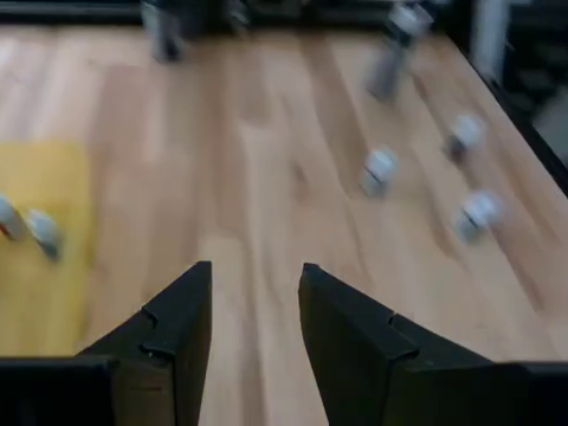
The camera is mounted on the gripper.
Question: In the camera's view, which way, left or right, should the white-capped bottle at (2, 212) be pushed to move it away from the gripper?
Answer: left

Question: Sweeping your eyes across from the right edge, would the white-capped bottle at (2, 212) be seen before or after the midpoint?
Answer: after

